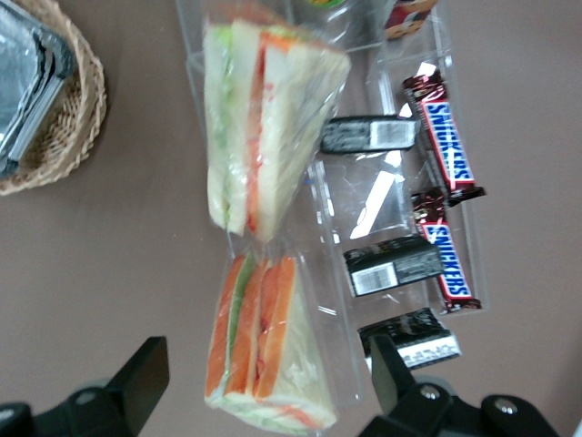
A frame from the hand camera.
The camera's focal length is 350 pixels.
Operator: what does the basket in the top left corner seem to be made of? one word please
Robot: wicker
Operator: which of the sandwich near (260, 350) and pixel (448, 132) does the camera see from farther away
Robot: pixel (448, 132)
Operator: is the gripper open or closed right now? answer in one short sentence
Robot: the gripper is open.
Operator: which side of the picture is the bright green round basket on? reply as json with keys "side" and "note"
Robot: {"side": "left", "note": "the basket is tan, not bright green"}
